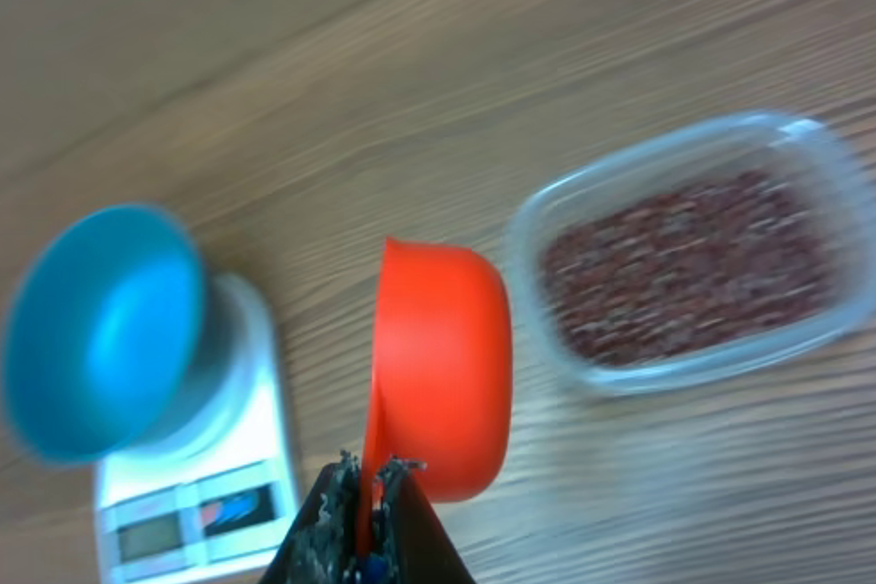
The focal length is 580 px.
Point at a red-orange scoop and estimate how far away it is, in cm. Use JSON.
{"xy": [444, 332], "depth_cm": 10.8}
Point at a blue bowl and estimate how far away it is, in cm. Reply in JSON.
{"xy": [107, 321], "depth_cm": 44.0}
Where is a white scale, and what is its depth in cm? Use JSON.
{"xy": [194, 490], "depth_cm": 39.3}
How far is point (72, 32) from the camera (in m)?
0.490
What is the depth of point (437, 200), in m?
0.419
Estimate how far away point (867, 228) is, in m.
0.248
